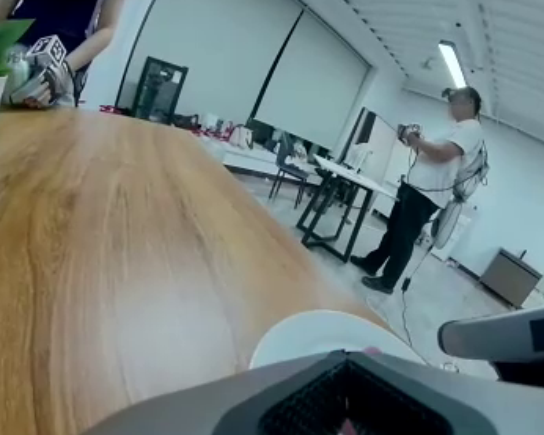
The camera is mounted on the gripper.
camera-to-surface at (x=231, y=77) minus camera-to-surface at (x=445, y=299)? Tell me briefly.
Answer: Around 1.08 meters deeper.
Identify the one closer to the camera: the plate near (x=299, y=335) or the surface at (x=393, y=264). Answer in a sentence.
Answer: The plate near (x=299, y=335) is closer.
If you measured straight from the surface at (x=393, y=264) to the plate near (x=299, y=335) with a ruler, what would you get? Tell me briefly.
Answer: Looks like 1.89 meters.
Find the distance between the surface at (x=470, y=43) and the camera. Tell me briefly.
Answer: 1.77 meters, roughly.
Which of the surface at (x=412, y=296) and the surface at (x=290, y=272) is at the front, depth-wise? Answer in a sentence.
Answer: The surface at (x=290, y=272) is closer.
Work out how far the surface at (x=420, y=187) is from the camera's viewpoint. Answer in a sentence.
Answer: It's about 1.49 meters away.
